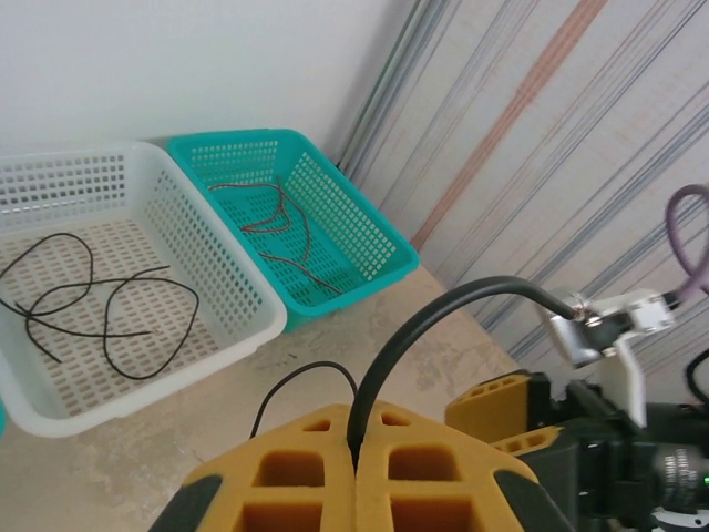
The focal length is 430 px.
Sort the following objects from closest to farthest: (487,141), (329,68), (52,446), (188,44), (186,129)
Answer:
(52,446) < (188,44) < (186,129) < (487,141) < (329,68)

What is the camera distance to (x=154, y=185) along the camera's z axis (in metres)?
0.60

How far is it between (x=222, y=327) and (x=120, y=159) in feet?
0.88

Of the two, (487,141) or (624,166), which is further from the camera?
(487,141)

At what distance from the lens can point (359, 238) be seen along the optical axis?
0.73m

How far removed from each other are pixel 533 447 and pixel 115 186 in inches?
23.40

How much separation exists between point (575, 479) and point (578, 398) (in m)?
0.06

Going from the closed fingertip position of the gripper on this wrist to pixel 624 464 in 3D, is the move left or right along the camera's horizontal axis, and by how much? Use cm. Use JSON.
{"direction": "right", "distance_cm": 13.7}

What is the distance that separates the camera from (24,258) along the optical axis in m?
0.51

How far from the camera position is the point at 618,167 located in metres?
0.65

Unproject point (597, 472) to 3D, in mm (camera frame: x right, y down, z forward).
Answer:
(124, 105, 213)

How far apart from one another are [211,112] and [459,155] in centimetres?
45.4

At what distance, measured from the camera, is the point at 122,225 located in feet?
1.99

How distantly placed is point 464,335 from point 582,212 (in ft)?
0.92

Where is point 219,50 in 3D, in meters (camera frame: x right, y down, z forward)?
(-0.197, -0.321, 0.648)

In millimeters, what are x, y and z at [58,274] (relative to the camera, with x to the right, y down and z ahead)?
(-353, 13, 516)

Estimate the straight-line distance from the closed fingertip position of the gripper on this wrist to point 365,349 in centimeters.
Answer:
56.2

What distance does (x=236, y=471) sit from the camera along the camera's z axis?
65 mm

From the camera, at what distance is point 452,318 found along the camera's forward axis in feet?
2.56

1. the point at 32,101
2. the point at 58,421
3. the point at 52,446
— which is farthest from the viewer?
the point at 32,101

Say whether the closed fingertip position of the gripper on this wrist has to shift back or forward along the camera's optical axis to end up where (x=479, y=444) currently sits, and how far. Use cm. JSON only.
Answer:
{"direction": "back", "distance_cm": 2.3}

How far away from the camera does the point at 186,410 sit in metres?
0.48

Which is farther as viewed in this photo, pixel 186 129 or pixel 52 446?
pixel 186 129

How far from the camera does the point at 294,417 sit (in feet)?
1.73

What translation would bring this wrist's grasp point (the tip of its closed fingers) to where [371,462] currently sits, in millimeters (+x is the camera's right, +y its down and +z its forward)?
(3, -3, -27)

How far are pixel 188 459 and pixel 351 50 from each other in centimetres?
74.5

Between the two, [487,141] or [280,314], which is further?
[487,141]
